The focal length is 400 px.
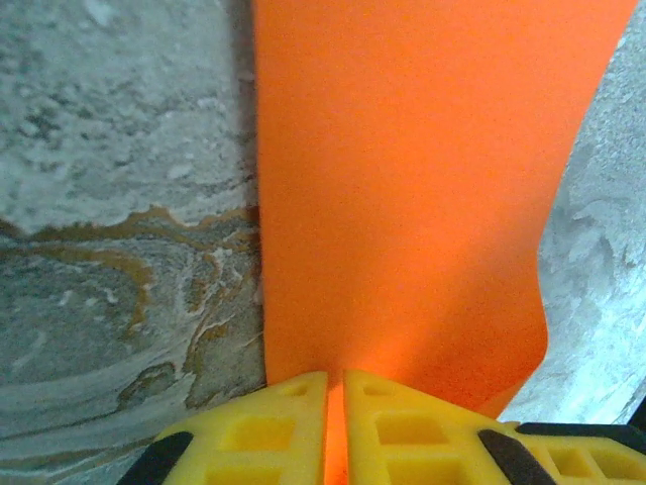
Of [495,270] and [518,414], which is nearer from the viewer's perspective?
[495,270]

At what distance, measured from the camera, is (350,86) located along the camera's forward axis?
61 millimetres

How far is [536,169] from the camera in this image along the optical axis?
104 millimetres

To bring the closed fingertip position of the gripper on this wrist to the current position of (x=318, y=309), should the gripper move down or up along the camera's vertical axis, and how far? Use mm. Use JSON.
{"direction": "up", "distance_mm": 22}

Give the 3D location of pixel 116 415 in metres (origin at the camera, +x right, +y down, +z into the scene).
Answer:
(-0.035, 0.028, 0.064)

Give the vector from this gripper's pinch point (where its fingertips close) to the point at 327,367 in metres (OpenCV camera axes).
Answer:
(-0.001, -0.007, -0.004)

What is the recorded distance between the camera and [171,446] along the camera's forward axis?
60mm

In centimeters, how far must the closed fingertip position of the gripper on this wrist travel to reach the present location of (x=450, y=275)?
4.2

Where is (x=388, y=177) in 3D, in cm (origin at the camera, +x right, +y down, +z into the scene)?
(1.1, -1.2, 7.4)

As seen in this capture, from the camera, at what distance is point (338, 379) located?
0.307 feet

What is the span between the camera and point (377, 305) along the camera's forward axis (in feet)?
0.29

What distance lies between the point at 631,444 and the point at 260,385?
0.11 m

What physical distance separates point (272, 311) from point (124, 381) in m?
0.03

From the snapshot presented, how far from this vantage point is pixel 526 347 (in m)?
0.15

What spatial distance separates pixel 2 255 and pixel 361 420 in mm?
56

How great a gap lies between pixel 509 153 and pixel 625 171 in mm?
85

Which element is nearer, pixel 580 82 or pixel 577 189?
pixel 580 82

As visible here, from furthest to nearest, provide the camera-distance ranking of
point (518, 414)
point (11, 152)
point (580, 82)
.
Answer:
1. point (518, 414)
2. point (580, 82)
3. point (11, 152)

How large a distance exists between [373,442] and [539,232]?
9.0 centimetres

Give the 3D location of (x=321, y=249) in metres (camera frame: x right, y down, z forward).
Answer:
(-0.001, 0.001, 0.073)

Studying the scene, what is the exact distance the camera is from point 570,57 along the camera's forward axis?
9.0 cm

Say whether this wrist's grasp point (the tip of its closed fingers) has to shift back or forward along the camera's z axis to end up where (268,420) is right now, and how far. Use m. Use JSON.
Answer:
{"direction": "back", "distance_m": 0.023}

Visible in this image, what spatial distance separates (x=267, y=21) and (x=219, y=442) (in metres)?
0.06

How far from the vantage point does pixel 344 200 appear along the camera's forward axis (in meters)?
0.07

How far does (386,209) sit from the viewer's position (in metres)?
0.08

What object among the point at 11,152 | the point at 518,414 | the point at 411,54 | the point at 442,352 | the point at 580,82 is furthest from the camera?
the point at 518,414
